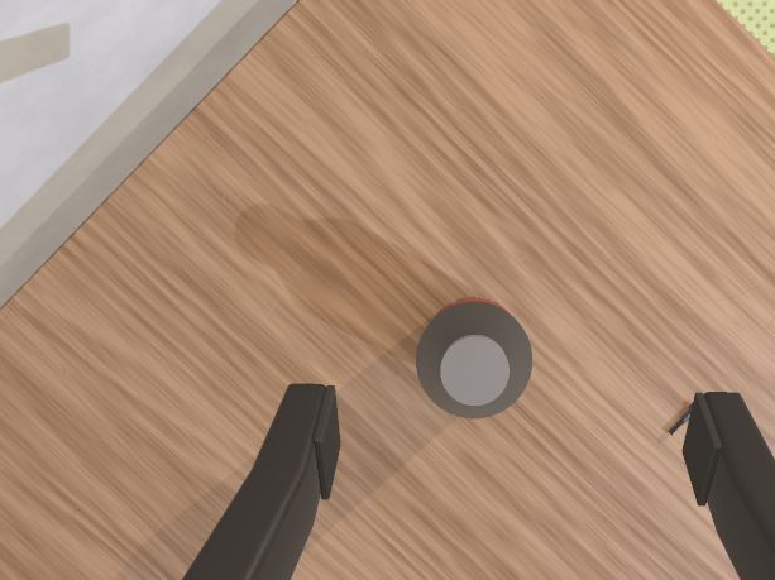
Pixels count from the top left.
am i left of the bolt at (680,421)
Yes.
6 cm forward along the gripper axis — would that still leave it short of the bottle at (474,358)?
Yes.
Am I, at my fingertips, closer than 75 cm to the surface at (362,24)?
Yes.
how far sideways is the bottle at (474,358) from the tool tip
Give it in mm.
For the bottle at (474,358): 10 mm left.
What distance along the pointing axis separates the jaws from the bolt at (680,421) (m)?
I'd say 0.226 m.
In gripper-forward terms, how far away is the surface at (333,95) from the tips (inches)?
13.2 in in the pointing direction.
